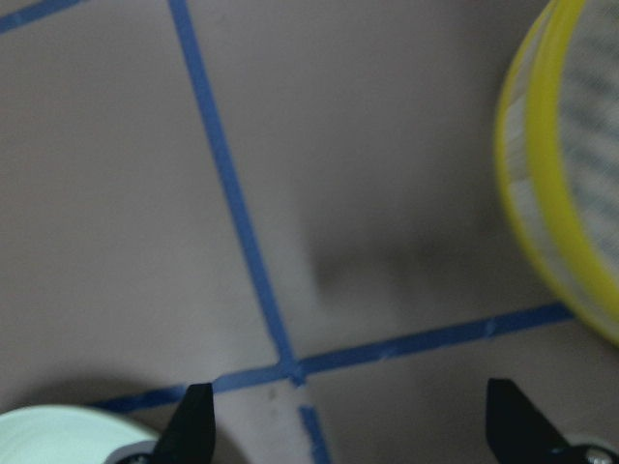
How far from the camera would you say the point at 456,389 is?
231mm

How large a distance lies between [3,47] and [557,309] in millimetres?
342

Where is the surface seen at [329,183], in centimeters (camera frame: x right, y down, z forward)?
(0.9, -2.7, 23.7)

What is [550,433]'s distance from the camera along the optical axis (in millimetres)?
113

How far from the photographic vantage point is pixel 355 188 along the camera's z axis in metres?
0.235

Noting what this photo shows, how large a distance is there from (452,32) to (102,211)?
0.214m

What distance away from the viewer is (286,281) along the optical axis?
0.798 ft

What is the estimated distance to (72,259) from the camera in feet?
0.865

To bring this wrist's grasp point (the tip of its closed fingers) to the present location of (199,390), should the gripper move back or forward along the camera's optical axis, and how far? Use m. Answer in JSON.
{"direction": "back", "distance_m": 0.021}

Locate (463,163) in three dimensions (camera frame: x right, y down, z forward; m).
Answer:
(0.076, -0.035, 0.226)

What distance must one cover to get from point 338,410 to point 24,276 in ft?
0.662

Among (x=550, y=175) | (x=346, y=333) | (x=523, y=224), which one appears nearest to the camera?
(x=550, y=175)

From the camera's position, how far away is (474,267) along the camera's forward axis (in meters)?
0.227

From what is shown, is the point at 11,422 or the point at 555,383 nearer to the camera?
the point at 555,383

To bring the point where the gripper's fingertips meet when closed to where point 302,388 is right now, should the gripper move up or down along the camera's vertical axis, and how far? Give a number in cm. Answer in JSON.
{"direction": "down", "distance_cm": 2.7}

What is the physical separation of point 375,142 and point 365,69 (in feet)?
0.126

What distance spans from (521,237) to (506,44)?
0.313ft

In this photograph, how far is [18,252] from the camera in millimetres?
269

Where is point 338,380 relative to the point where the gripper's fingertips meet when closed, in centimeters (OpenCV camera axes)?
(0.2, 2.1, 8.1)

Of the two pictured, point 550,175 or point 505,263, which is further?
point 505,263

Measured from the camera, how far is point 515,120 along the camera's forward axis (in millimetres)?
207

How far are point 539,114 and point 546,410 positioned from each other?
14.8cm

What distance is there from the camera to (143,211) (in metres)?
0.255

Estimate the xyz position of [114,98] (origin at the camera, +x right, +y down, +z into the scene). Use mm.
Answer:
(-112, -77, 255)

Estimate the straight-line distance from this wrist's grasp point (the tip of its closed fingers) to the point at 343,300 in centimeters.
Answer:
8.2

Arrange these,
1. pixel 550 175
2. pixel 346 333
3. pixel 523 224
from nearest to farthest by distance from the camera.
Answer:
1. pixel 550 175
2. pixel 523 224
3. pixel 346 333
